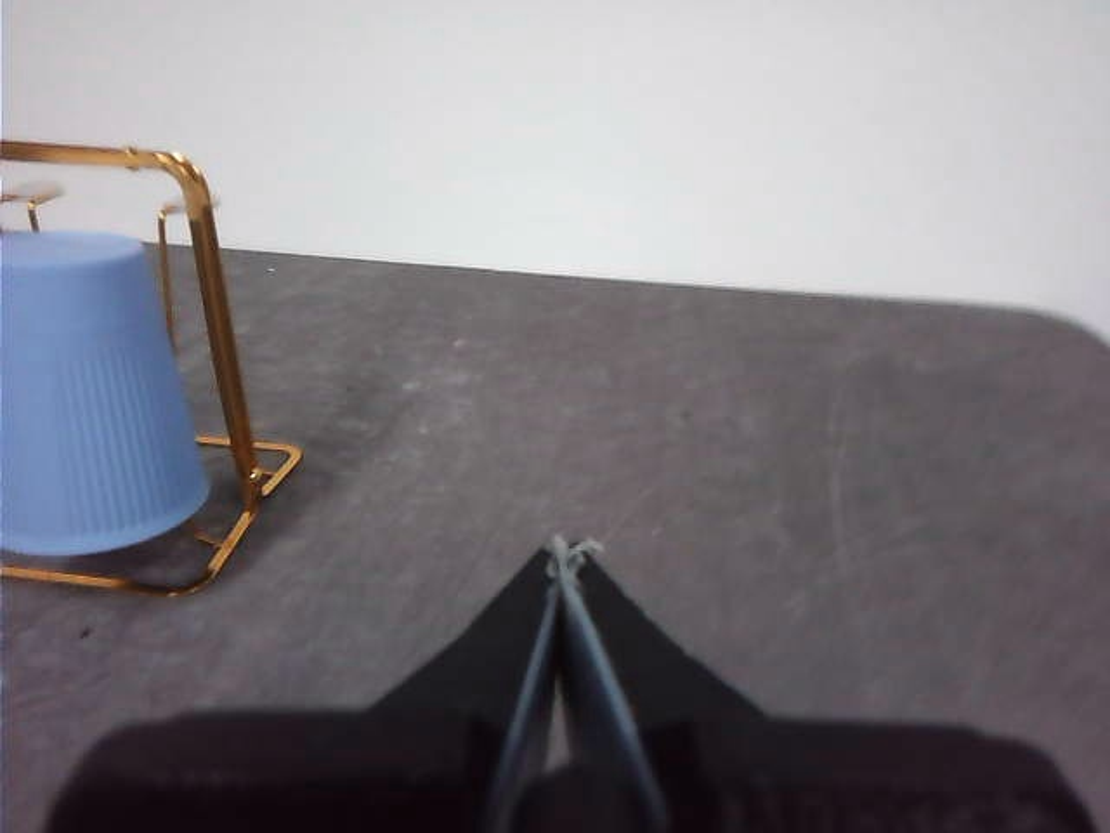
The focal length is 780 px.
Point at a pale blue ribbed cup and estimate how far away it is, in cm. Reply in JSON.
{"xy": [101, 472], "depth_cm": 28.7}
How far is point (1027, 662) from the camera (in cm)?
32.7
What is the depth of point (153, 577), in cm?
34.4
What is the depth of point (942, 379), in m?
0.584
